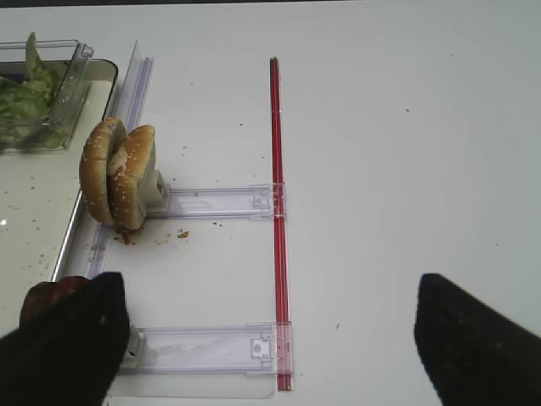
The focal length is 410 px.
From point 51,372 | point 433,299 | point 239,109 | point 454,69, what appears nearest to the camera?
point 51,372

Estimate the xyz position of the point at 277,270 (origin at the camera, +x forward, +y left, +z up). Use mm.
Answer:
(369, -6, -60)

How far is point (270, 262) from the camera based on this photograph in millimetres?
372

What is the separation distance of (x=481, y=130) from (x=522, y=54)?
0.165 meters

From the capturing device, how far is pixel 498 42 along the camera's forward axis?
0.553 metres

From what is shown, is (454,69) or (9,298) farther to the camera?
(454,69)

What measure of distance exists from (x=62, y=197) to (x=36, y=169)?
5.3cm

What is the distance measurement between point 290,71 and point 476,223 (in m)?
0.286

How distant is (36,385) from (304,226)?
0.325 meters

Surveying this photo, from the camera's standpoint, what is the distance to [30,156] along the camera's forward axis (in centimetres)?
44.8

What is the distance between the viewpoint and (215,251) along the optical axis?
38.0cm

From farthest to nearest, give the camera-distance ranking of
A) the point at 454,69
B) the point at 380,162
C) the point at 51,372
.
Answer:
1. the point at 454,69
2. the point at 380,162
3. the point at 51,372

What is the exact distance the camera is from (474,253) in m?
0.376

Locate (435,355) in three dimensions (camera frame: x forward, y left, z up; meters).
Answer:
(0.108, -0.042, -0.039)

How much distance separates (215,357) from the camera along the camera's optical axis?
327 millimetres

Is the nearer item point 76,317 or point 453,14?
point 76,317

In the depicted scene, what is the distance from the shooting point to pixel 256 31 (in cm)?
57.6

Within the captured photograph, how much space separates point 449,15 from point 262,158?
1.236 ft

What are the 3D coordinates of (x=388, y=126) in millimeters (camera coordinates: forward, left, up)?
(468, -134, 86)

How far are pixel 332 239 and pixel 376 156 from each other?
0.377 feet

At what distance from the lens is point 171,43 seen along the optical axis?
0.562m

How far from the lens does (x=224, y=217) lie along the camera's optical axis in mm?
400

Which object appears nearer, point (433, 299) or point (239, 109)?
point (433, 299)
